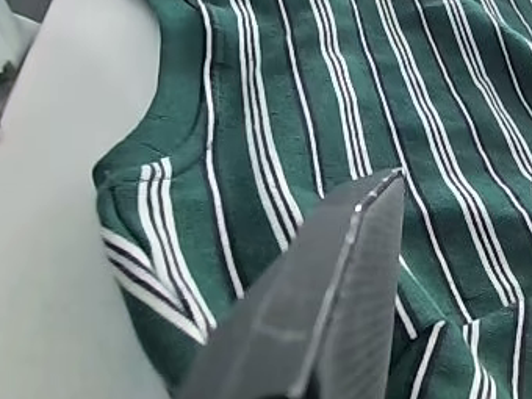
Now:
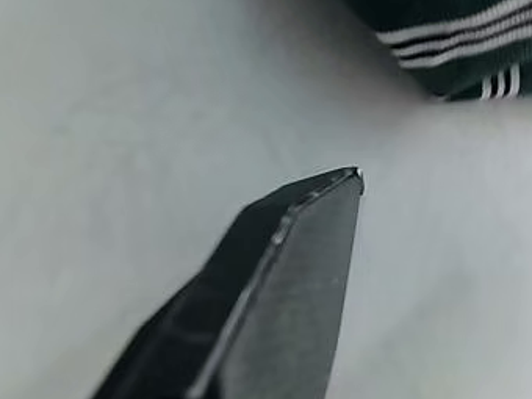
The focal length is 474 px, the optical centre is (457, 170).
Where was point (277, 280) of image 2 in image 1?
on the gripper
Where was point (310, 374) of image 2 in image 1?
on the gripper
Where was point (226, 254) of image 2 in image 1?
on the gripper
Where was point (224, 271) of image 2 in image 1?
on the gripper
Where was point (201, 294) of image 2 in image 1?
on the gripper
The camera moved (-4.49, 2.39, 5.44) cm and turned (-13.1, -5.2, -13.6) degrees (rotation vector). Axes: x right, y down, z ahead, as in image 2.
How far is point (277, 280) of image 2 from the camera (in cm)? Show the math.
Same point in image 1: it moves with the camera, so can't triangulate
Depth by eye ≈ 6.3 cm
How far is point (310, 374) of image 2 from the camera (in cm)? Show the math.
Same point in image 1: it moves with the camera, so can't triangulate
Depth by eye ≈ 7.3 cm
